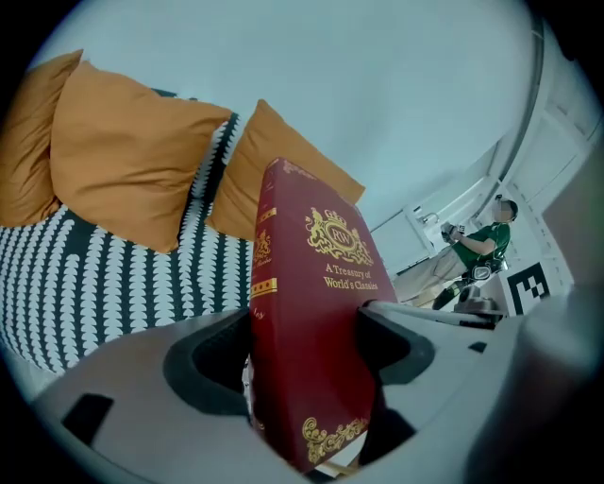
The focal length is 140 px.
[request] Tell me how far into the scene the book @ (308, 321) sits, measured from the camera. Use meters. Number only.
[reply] 0.070
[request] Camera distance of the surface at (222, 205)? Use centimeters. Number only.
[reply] 35.8
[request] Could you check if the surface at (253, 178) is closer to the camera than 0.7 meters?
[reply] Yes
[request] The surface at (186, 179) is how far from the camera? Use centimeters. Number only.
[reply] 23.6
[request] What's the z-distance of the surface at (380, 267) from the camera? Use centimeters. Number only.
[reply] 13.8
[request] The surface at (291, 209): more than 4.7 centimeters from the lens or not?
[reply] Yes
